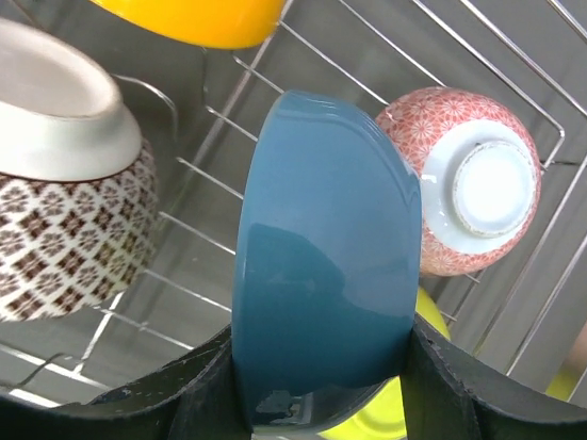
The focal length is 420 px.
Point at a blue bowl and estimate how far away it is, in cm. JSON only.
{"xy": [330, 239], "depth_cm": 9.7}
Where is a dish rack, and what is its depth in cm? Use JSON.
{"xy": [50, 375], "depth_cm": 24.5}
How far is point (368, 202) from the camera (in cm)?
10.2
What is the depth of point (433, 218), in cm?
21.4
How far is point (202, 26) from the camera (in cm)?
14.7
